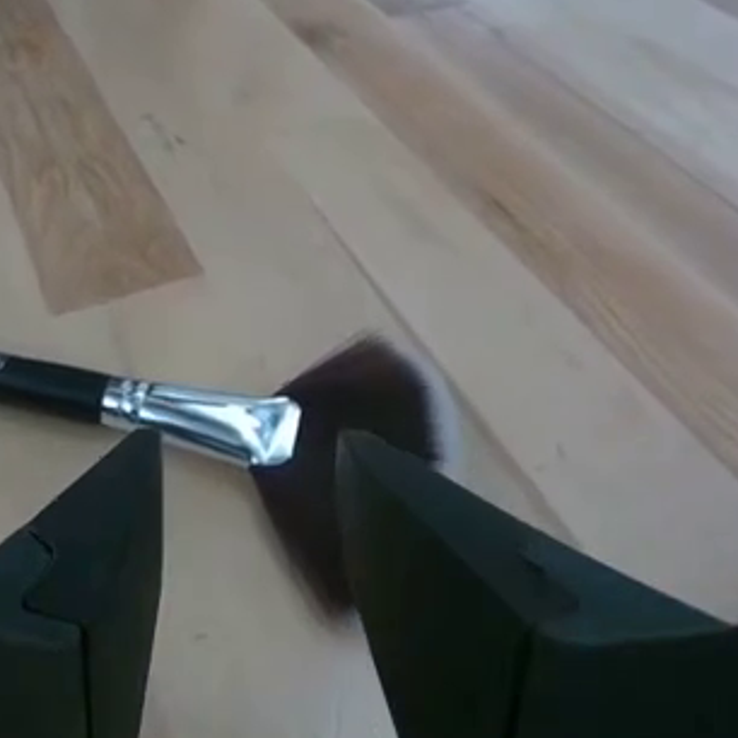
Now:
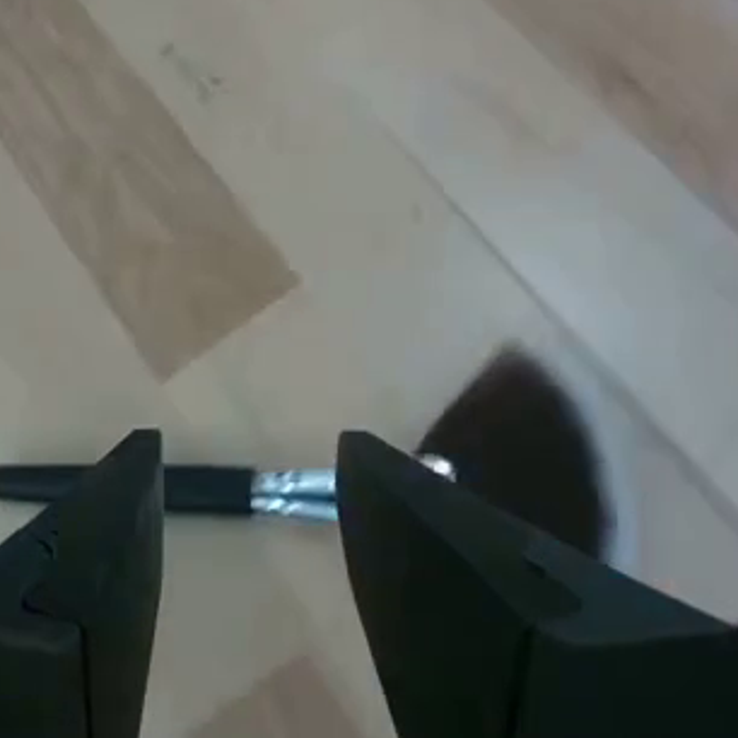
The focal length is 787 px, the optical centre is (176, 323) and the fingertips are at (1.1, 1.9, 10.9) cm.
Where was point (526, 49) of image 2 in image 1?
[427, 175]
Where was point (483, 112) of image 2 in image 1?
[385, 201]
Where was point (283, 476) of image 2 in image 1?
[137, 385]
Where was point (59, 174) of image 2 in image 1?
[26, 166]
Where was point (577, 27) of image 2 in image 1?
[467, 172]
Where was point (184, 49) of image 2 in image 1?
[161, 118]
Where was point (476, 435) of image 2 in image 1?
[330, 390]
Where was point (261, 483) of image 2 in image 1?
[114, 387]
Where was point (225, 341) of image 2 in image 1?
[123, 299]
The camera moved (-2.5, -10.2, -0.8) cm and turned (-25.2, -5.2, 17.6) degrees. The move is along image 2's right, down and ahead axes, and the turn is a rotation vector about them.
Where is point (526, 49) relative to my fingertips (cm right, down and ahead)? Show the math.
Match in image 1: (427, 175)
Lens distortion: small
With the camera's turn undone = (427, 175) rotated by (25.2, 5.2, -17.6) degrees = (444, -367)
Shift in y = -367 - 49 = -416 px
Pixels from centre = -367 - 323 = -690 px
Depth = (focal length · move down - pixels from centre · move ahead) / shift = (787 · (-10.2) - (-690) · (-0.8)) / (-416) = (-8027.4 - 552) / (-416) = -8579.4 / (-416) = 20.6 cm
Right of the camera = (x - centre x) · depth / focal length = (526 - 176) · 20.6 / 787 = 9.2 cm
Down from the camera = (y - centre y) · depth / focal length = (49 - 323) · 20.6 / 787 = -7.2 cm
Offset = (right, down, depth) - fingertips = (9.2, -7.2, 20.6) - (1.1, 1.9, 10.9) = (8.1, -9.1, 9.7) cm
Between the fingers? no
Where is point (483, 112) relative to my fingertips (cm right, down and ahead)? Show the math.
Match in image 1: (385, 201)
Lens distortion: small
With the camera's turn undone = (385, 201) rotated by (25.2, 5.2, -17.6) degrees = (397, -306)
Shift in y = -306 - 112 = -418 px
Pixels from centre = -306 - 323 = -629 px
Depth = (focal length · move down - pixels from centre · move ahead) / shift = (787 · (-10.2) - (-629) · (-0.8)) / (-418) = (-8027.4 - 503.2) / (-418) = -8530.6 / (-418) = 20.4 cm
Right of the camera = (x - centre x) · depth / focal length = (483 - 176) · 20.4 / 787 = 8.0 cm
Down from the camera = (y - centre y) · depth / focal length = (112 - 323) · 20.4 / 787 = -5.5 cm
Offset = (right, down, depth) - fingertips = (8.0, -5.5, 20.4) - (1.1, 1.9, 10.9) = (6.9, -7.4, 9.5) cm
Between the fingers? no
